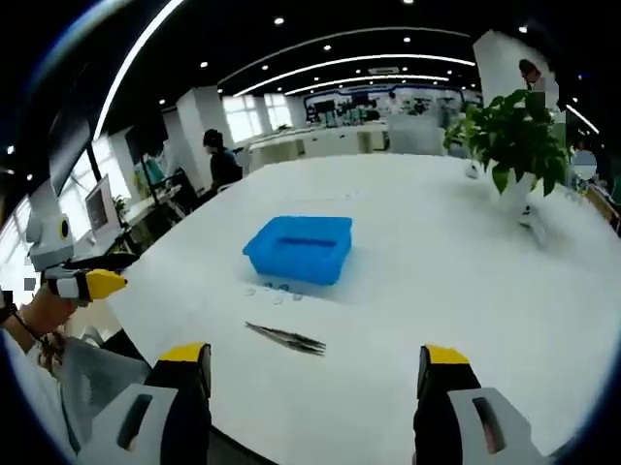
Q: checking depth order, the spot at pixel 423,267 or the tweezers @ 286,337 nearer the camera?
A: The tweezers @ 286,337.
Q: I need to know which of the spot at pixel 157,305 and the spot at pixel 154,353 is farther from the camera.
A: The spot at pixel 157,305.
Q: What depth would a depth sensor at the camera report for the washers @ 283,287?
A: 320 mm.
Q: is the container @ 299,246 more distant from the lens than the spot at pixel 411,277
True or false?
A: True.
